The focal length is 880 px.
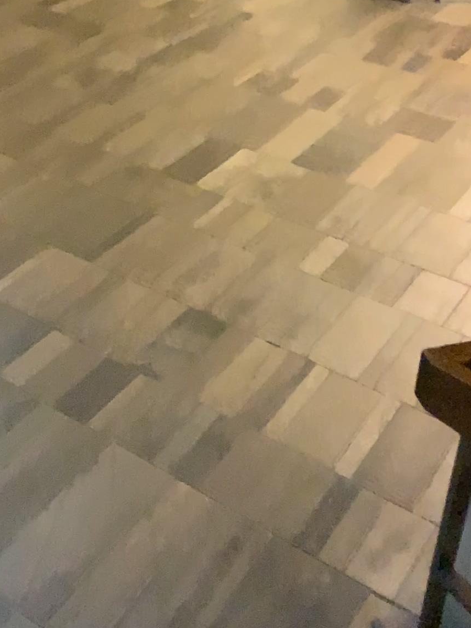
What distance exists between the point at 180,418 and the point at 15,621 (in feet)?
2.78

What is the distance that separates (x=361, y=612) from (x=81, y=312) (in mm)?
1533

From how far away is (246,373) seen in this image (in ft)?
10.3

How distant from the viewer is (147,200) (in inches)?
157

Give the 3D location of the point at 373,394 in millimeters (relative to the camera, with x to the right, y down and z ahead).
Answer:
(473, 272, 3068)

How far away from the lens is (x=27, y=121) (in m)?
4.54

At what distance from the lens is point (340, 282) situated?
11.7 ft

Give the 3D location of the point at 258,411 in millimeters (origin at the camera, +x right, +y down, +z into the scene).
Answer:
(76, 323, 2995)

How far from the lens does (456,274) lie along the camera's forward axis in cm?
361

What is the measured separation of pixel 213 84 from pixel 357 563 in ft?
10.1

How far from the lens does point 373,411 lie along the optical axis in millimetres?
3000

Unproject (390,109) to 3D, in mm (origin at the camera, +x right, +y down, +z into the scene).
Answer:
(848, -1117, 4750)

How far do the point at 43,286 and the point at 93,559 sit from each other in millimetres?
1287

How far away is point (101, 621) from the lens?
2382 millimetres

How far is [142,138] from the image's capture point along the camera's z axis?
14.5ft

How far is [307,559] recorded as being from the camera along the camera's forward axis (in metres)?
2.56
